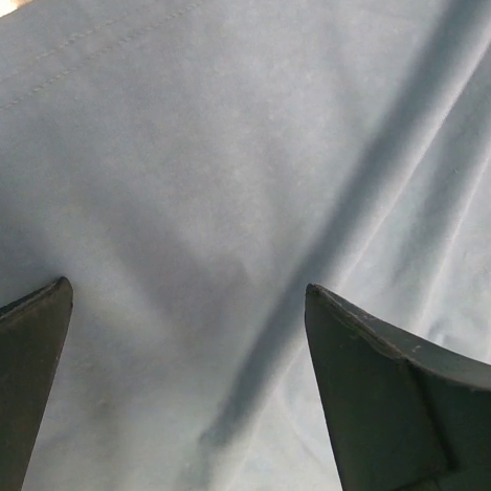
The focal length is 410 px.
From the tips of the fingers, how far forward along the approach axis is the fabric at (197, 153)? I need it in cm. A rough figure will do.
5
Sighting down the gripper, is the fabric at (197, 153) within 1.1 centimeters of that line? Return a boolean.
false
